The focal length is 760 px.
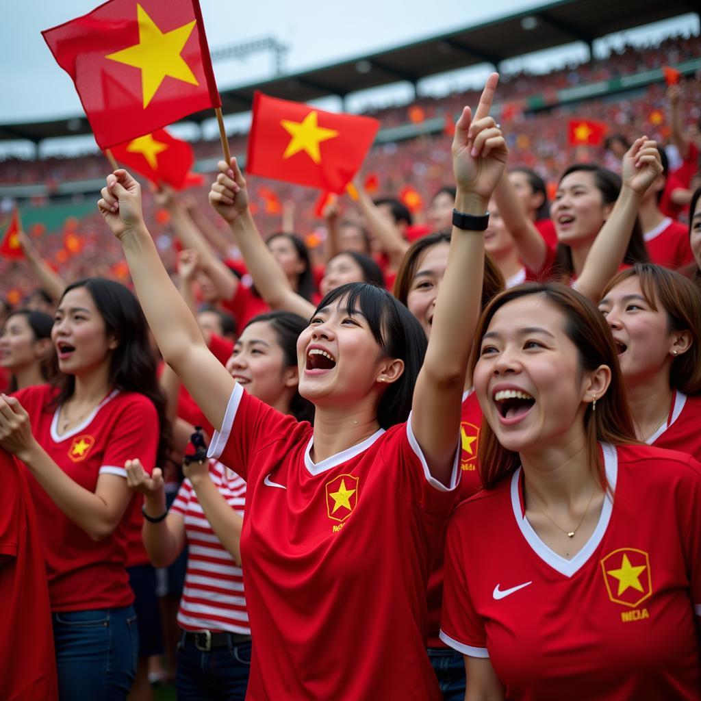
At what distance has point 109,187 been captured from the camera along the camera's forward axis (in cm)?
246

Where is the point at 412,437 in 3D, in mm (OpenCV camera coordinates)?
(153, 215, 1885)

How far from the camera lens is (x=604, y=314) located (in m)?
2.51

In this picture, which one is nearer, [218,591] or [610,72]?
[218,591]

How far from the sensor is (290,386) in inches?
122

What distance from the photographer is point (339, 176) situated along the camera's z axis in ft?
15.8

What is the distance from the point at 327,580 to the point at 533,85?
23368mm

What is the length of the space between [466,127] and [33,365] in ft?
11.6

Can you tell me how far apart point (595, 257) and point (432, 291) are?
2.12 ft

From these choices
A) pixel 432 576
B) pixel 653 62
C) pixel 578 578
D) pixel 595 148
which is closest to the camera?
pixel 578 578

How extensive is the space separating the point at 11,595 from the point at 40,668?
0.85ft

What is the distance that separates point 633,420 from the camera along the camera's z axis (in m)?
2.37

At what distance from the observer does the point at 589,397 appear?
193 centimetres

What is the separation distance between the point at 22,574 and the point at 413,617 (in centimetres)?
141

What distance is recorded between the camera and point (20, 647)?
252 centimetres

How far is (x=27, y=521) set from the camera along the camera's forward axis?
2.65m

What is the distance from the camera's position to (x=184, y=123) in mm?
33094

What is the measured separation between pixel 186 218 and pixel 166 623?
2.69 meters

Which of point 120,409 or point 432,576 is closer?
point 432,576

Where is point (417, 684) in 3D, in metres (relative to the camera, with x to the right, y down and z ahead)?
(0.16, 0.82, 1.87)

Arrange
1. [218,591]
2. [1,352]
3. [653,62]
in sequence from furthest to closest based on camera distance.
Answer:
[653,62]
[1,352]
[218,591]

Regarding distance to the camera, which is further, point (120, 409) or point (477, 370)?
point (120, 409)

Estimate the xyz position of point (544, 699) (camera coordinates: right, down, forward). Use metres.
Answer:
(0.44, 0.79, 1.72)
